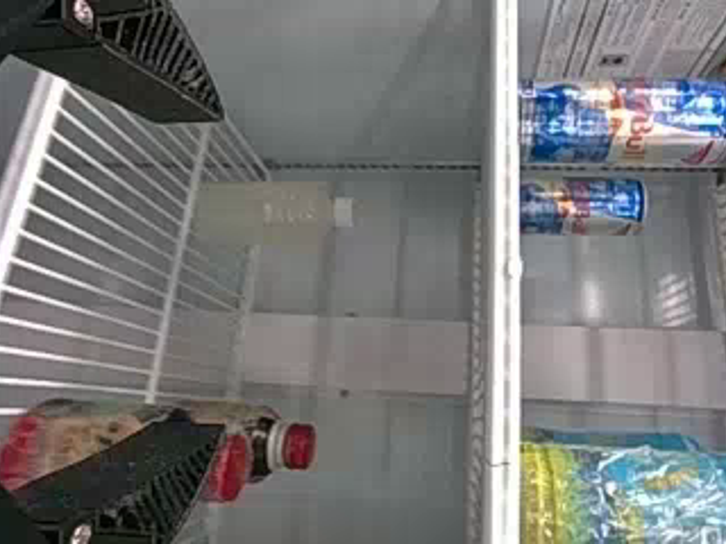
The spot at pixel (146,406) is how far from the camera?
0.317 meters

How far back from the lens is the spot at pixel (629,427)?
0.517 meters

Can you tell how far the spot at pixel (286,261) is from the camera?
0.648 meters

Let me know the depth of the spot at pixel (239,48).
0.446 meters

